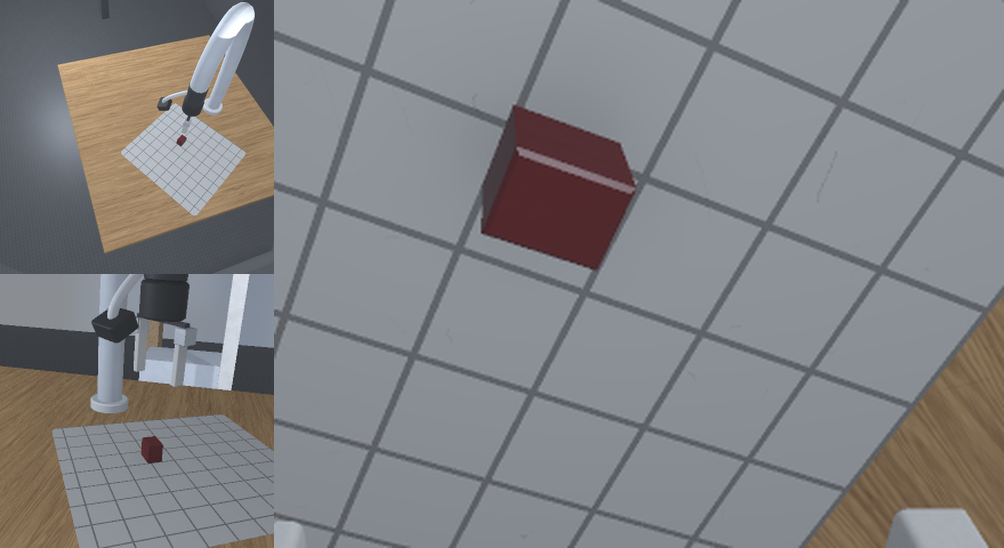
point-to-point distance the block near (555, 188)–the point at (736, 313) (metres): 0.095
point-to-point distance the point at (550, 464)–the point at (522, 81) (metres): 0.142
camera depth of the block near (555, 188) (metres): 0.209
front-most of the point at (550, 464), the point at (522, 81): point at (522, 81)
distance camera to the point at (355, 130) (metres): 0.228
